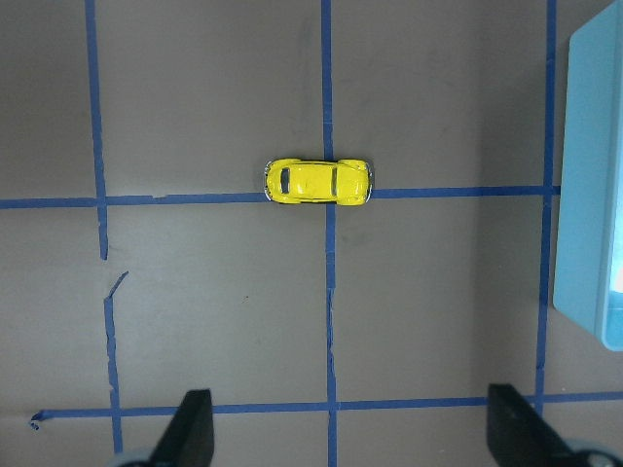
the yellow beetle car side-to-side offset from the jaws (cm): left 3.3
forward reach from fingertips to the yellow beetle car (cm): 30.5
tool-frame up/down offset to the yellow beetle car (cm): up 7.8
